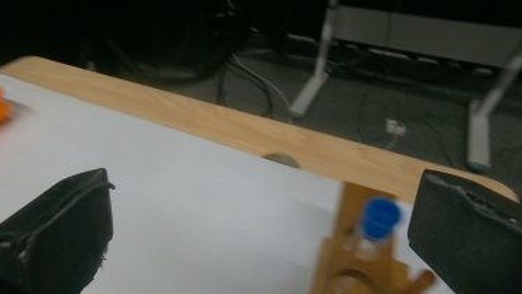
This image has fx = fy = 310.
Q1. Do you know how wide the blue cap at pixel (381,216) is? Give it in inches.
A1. That'd be about 0.6 in.

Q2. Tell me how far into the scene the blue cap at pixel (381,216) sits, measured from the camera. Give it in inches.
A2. 5.6 in.

